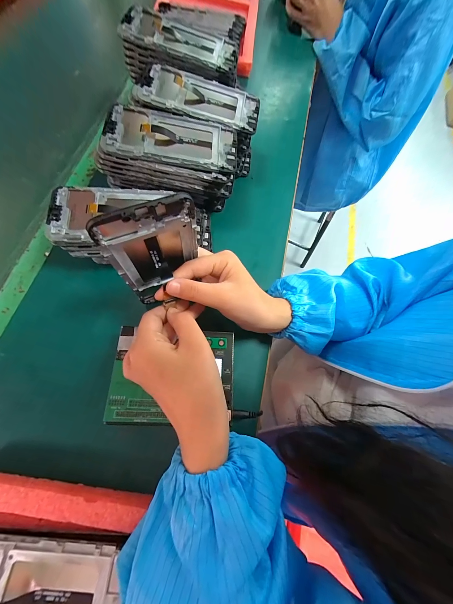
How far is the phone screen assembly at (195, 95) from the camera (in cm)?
31.0
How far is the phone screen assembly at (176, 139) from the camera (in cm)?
28.3
